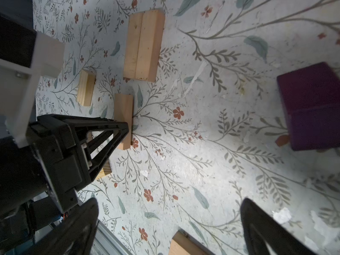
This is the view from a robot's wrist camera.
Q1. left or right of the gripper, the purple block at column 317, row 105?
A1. Right

